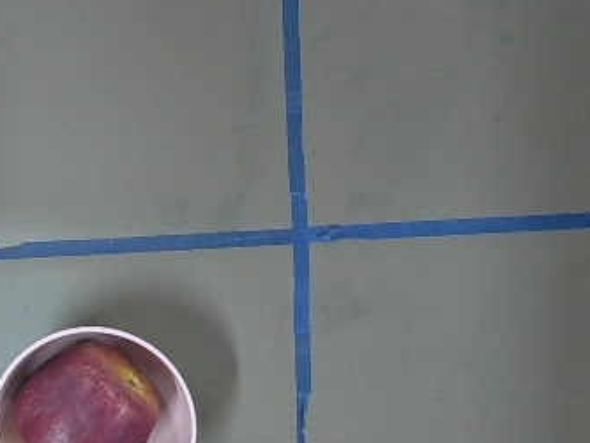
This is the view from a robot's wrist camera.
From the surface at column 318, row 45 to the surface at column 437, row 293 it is seventeen centimetres.
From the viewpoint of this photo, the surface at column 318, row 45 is fifty-one centimetres away.
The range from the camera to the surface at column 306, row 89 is fifty-one centimetres.
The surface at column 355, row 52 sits fifty-one centimetres from the camera.
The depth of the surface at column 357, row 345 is fifty-two centimetres.
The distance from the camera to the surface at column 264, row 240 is fifty-one centimetres.
